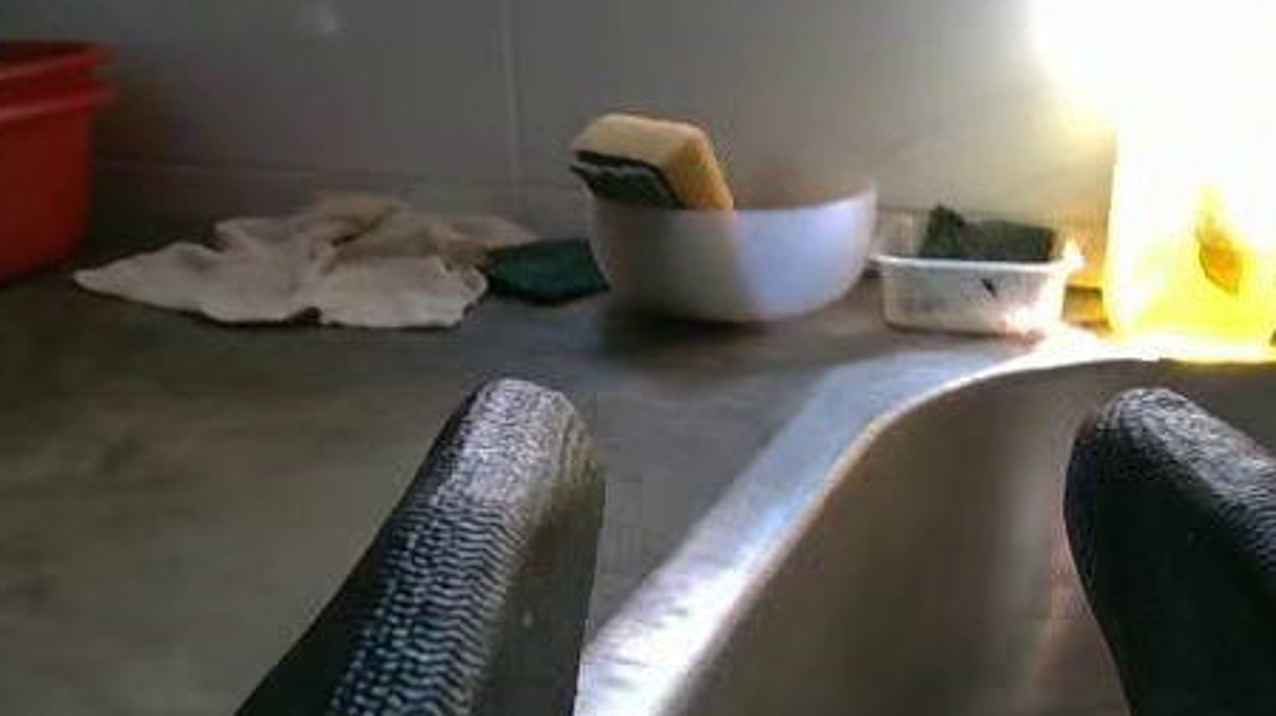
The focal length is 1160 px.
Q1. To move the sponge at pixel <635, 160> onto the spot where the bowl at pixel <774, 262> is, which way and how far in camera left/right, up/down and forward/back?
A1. 2 in to the right, 2 in down, 0 in forward.

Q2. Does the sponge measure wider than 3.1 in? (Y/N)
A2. N.

